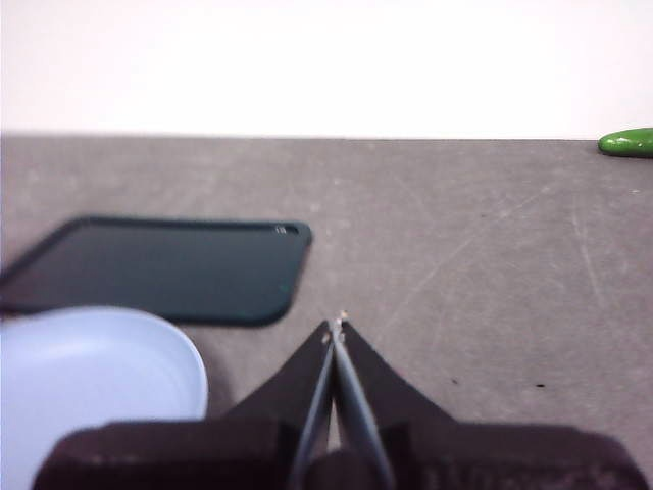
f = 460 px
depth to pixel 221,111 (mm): 775
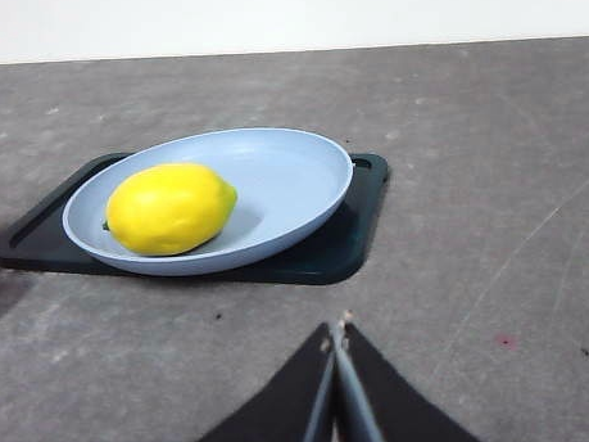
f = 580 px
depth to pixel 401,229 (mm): 391
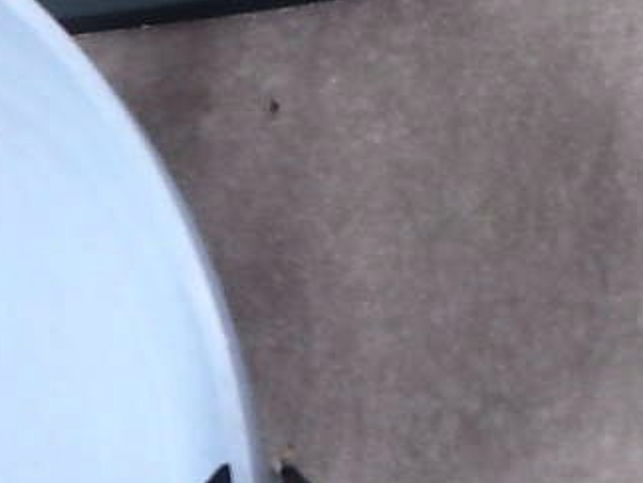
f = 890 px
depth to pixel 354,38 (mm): 281
